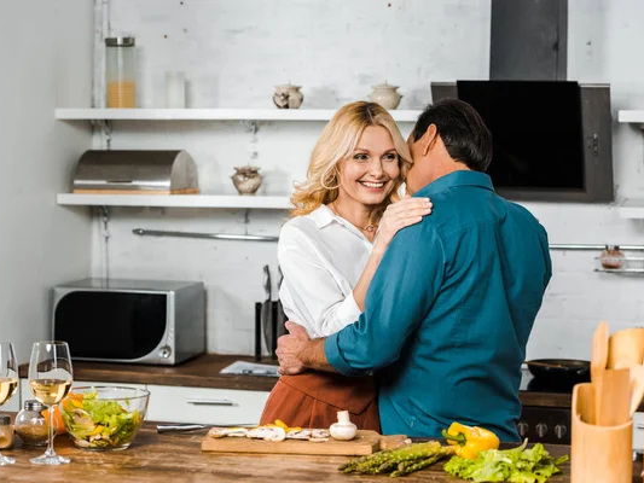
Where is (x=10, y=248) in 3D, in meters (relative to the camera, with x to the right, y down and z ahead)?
(-1.24, 0.03, 3.98)

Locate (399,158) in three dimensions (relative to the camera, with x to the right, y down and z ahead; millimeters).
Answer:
(214, -229, 2766)

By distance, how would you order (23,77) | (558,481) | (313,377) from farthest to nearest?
(23,77) → (313,377) → (558,481)

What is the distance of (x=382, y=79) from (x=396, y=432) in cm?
228

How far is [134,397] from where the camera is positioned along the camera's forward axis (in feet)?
6.81

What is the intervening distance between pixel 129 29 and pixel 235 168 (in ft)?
2.98

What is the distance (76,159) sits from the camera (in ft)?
14.9

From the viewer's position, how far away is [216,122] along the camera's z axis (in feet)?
15.0

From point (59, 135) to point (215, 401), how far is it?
1.38 meters

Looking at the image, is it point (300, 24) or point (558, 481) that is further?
point (300, 24)

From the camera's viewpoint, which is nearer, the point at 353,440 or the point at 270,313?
the point at 353,440

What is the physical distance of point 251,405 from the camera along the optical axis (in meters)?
3.93

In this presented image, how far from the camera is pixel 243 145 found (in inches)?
180

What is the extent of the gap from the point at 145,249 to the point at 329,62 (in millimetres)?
1220

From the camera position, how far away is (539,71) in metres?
4.00

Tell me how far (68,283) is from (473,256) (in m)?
2.61

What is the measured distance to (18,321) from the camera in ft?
13.4

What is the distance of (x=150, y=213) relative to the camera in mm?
4686

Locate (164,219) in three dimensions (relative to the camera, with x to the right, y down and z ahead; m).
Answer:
(-0.73, -0.10, 4.68)

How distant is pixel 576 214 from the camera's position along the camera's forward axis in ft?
14.1

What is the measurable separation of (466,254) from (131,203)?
90.9 inches

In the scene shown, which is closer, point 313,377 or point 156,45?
point 313,377

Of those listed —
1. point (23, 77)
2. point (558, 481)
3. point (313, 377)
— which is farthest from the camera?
point (23, 77)
